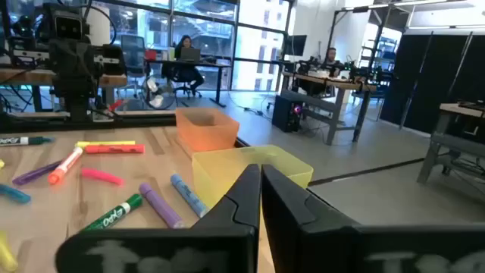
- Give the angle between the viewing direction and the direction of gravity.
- 70 deg
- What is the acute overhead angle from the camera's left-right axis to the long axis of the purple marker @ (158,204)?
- 45 deg
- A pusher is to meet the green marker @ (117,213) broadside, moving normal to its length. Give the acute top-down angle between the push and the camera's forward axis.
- 68 deg
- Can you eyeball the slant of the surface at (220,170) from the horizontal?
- 85 deg
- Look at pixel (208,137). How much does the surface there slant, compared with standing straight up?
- 5 deg
